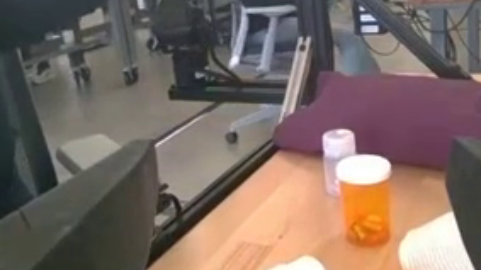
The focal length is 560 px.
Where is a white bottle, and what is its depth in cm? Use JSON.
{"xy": [339, 140], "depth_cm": 54.3}
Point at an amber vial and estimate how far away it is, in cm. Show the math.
Location: (366, 168)
Edge pixels: (363, 155), (363, 245)
Span in the image = 245 - 155 = 90 px
Real span: about 7.6 cm
Depth = focal length * real span / span in the image = 560 * 7.6 / 90 = 47.3 cm
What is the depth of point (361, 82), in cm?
70.8
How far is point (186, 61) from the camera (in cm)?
92.1
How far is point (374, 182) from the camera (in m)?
0.449
